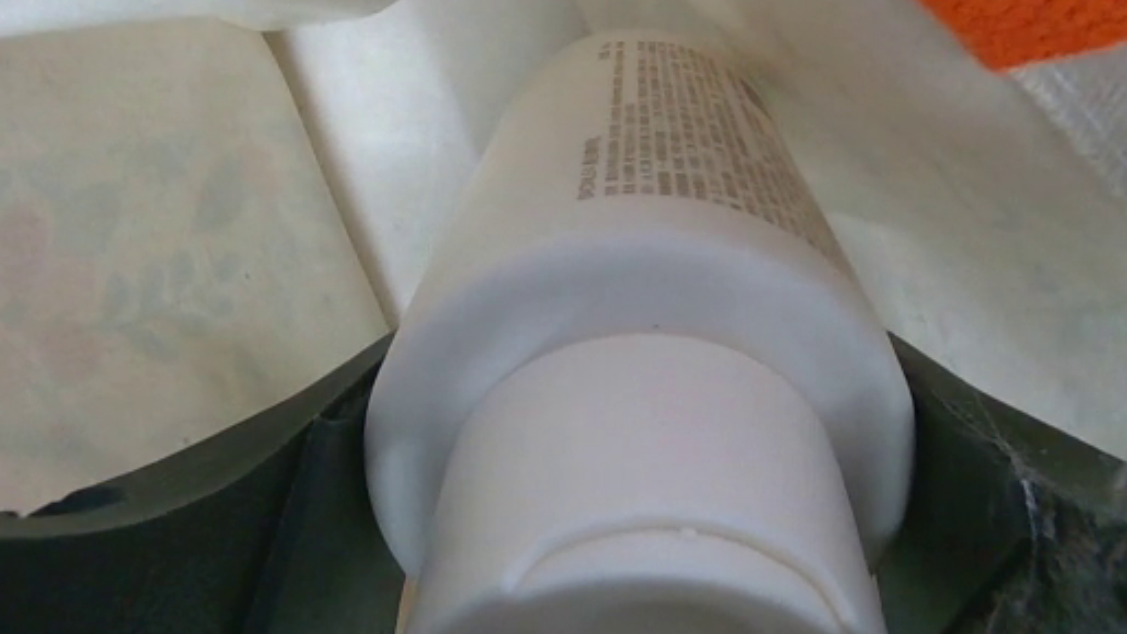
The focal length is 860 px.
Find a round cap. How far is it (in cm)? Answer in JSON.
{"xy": [647, 573], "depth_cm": 6.7}
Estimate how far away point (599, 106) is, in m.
0.139
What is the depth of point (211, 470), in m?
0.084
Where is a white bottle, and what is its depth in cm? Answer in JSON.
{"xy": [643, 413], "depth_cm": 8.1}
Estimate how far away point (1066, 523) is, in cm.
7.0
